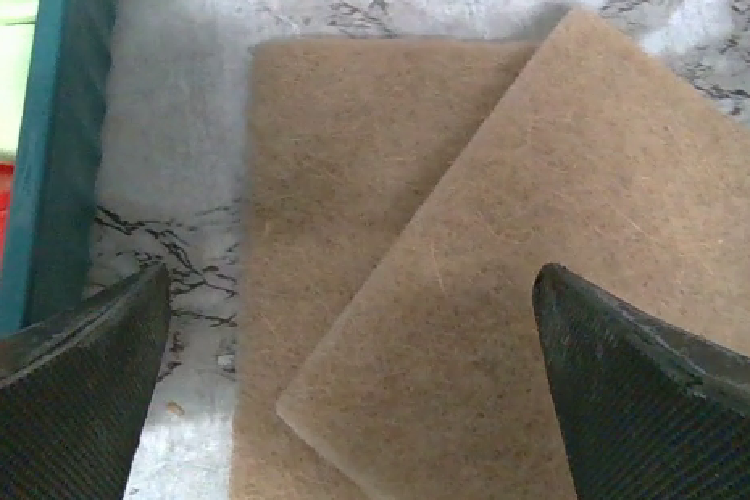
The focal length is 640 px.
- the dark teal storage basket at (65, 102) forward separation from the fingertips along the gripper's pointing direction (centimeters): 3.0
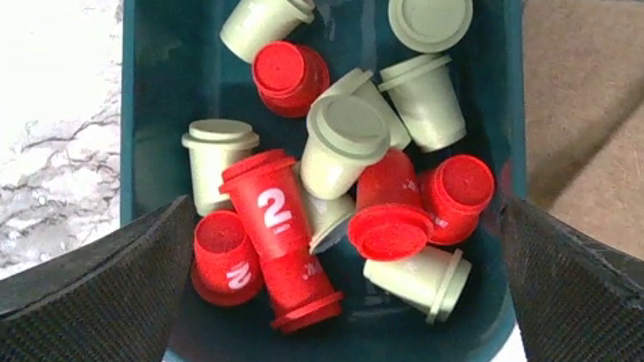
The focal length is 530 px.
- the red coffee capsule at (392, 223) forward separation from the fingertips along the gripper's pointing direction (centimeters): 3.3
